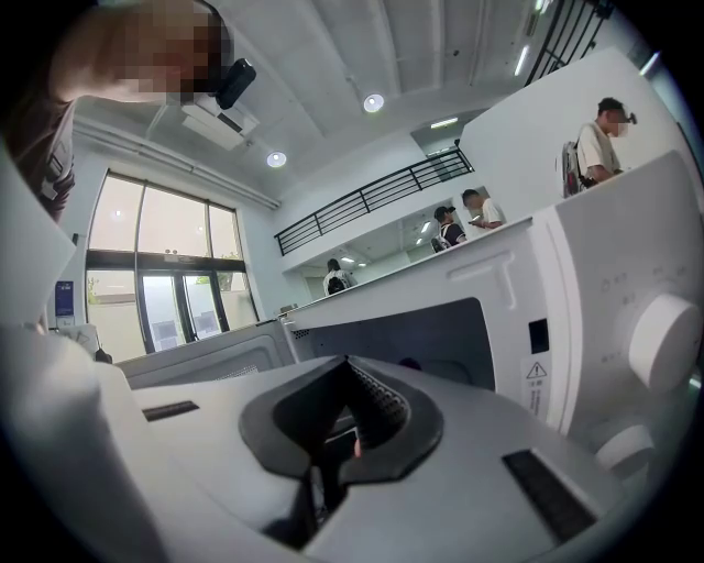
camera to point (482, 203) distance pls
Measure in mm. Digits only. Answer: 1636
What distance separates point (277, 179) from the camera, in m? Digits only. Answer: 4.633
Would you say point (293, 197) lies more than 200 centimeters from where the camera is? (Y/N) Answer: Y
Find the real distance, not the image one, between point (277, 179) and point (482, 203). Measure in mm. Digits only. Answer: 5483
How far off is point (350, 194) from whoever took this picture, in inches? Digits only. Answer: 164.2
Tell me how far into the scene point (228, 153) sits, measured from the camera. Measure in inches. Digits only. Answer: 120.1
